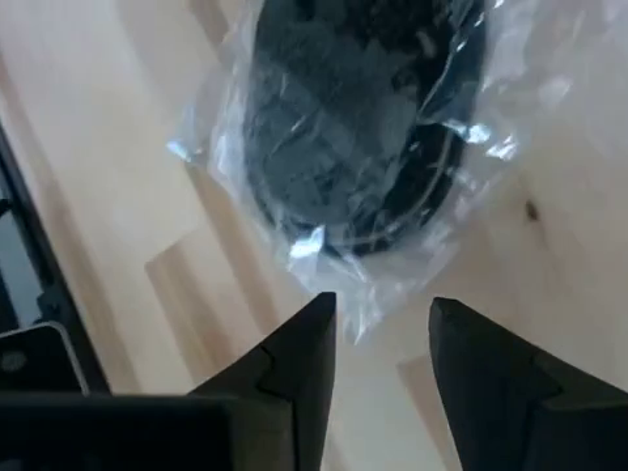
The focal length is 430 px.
The depth of point (x=598, y=270) is 4 inches.
Point (x=94, y=187) sits 7 inches from the camera.
Measured in 3D, the distance from point (x=441, y=378) to point (x=598, y=270) is 2 inches.
Going straight from point (x=177, y=304) to point (x=501, y=41) covers 6 inches.
The camera is separated from point (x=441, y=347) by 4 inches.
Of point (x=441, y=378) and point (x=177, y=304), the one farther from the camera is point (x=177, y=304).
